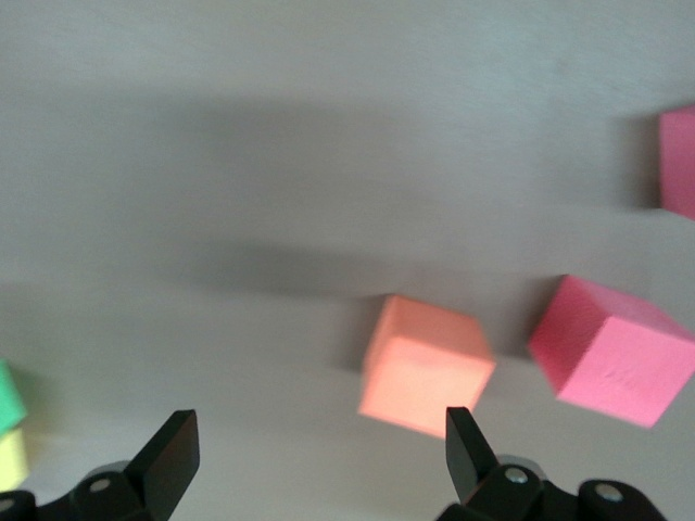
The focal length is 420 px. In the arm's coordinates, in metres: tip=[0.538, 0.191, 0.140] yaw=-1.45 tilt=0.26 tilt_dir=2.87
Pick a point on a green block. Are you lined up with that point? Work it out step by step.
Green block: at (11, 395)
Where the gripper would land: (352, 277)
Error right in the image: about -0.294 m
Error up in the image: about -0.116 m
Image right, in the arm's axes = (cos(yaw), sin(yaw)) = (cos(-1.45), sin(-1.45)) = (0.121, -0.993)
Image up, in the arm's axes = (-sin(yaw), cos(yaw)) = (0.993, 0.121)
Move = error right * image right + error up * image up = -0.294 * (0.121, -0.993) + (-0.116) * (0.993, 0.121) = (-0.151, 0.278) m
Goal = tip + move = (0.538, 0.191) + (-0.151, 0.278) = (0.387, 0.469) m
Distance to move = sqrt((-0.151)^2 + 0.278^2) = 0.316 m
Lined up (within 0.02 m)? 0.316 >= 0.02, so no
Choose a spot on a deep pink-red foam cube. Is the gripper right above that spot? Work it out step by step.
Deep pink-red foam cube: at (677, 124)
Where the gripper would land: (352, 277)
Error right in the image: about 0.183 m
Error up in the image: about 0.104 m
Image right, in the arm's axes = (cos(yaw), sin(yaw)) = (cos(-1.45), sin(-1.45)) = (0.121, -0.993)
Image up, in the arm's axes = (-sin(yaw), cos(yaw)) = (0.993, 0.121)
Move = error right * image right + error up * image up = 0.183 * (0.121, -0.993) + 0.104 * (0.993, 0.121) = (0.125, -0.169) m
Goal = tip + move = (0.538, 0.191) + (0.125, -0.169) = (0.663, 0.022) m
Distance to move = sqrt(0.125^2 + (-0.169)^2) = 0.210 m
Lined up (within 0.02 m)? 0.210 >= 0.02, so no
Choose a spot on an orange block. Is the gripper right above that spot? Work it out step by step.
Orange block: at (428, 360)
Where the gripper would land: (352, 277)
Error right in the image: about 0.050 m
Error up in the image: about -0.029 m
Image right, in the arm's axes = (cos(yaw), sin(yaw)) = (cos(-1.45), sin(-1.45)) = (0.121, -0.993)
Image up, in the arm's axes = (-sin(yaw), cos(yaw)) = (0.993, 0.121)
Move = error right * image right + error up * image up = 0.050 * (0.121, -0.993) + (-0.029) * (0.993, 0.121) = (-0.023, -0.053) m
Goal = tip + move = (0.538, 0.191) + (-0.023, -0.053) = (0.515, 0.138) m
Distance to move = sqrt((-0.023)^2 + (-0.053)^2) = 0.058 m
Lined up (within 0.02 m)? 0.058 >= 0.02, so no
